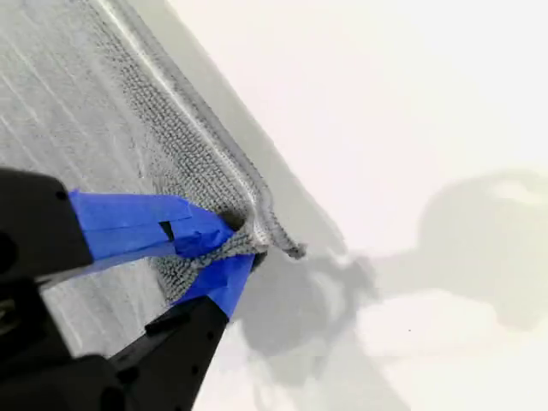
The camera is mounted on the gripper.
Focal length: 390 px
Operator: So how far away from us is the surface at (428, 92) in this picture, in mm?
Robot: 139 millimetres.
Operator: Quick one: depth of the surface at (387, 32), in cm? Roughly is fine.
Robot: 14 centimetres.
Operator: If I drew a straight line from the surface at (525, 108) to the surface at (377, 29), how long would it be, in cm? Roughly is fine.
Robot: 6 centimetres.
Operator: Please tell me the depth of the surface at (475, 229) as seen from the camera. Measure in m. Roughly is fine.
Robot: 0.14 metres.
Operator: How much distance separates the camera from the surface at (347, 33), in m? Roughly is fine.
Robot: 0.15 metres.
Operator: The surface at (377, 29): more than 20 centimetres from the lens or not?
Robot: No.
